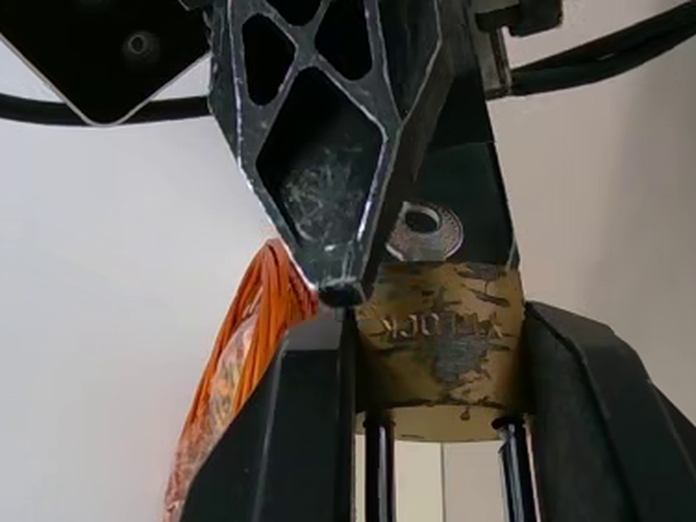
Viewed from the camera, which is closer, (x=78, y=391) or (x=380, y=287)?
(x=380, y=287)

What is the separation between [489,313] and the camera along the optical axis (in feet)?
0.297

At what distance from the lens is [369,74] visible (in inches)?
2.99

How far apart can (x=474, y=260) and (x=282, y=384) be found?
3.4 centimetres

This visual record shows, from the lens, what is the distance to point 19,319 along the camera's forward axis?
64.9cm

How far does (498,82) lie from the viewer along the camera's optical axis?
14.8 cm

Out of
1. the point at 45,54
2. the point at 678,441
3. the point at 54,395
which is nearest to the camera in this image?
the point at 678,441

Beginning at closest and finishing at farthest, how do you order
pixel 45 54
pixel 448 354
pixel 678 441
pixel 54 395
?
pixel 678 441, pixel 448 354, pixel 45 54, pixel 54 395

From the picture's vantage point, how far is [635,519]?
0.194 feet

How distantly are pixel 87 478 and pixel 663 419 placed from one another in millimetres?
624

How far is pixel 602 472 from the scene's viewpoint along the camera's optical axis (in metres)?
0.064

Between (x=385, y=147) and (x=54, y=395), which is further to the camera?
(x=54, y=395)

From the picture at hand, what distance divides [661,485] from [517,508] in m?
0.027

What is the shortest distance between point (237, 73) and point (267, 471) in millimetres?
42

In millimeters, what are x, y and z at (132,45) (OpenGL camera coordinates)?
(-48, 48, -165)

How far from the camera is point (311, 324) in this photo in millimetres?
87

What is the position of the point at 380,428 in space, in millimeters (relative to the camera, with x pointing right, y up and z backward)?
(4, -21, -90)

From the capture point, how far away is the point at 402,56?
7.9 cm

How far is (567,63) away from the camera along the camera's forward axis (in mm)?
185

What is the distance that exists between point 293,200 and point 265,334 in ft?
1.344

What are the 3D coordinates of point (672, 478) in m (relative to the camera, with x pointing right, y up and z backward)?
(0.028, -0.019, -0.062)

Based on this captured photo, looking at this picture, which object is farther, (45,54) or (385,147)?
(45,54)
